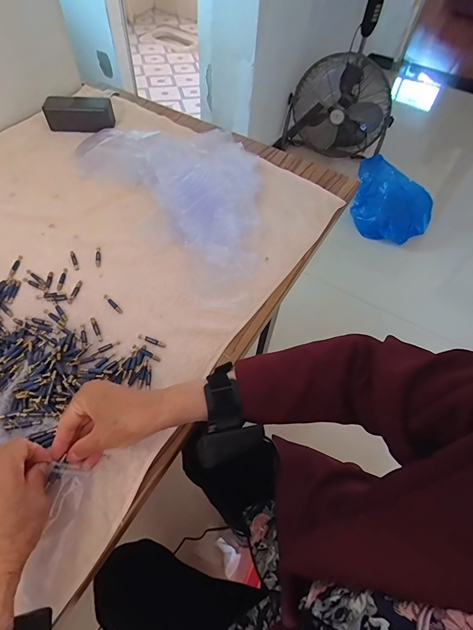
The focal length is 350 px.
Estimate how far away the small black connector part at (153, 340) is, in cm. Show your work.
Edges: (138, 335), (165, 346)
True span ≈ 4.0 cm
Apparent span = √((165 - 138)² + (346 - 335)²) = 29 px
Depth = focal length · true span / apparent span = 350 · 4.0 / 29 = 48.3 cm
